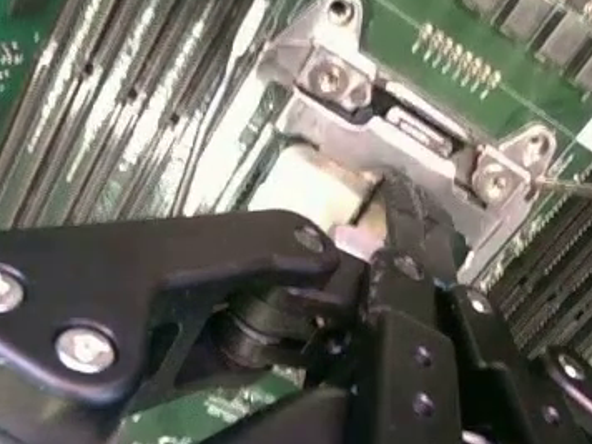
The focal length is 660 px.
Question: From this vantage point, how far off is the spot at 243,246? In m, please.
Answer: 0.101 metres

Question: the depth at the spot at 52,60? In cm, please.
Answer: 14.7 centimetres

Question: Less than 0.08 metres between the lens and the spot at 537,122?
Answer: No

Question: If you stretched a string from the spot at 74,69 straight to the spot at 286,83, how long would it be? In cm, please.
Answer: 4.6 centimetres

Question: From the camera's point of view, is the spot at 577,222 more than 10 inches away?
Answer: No

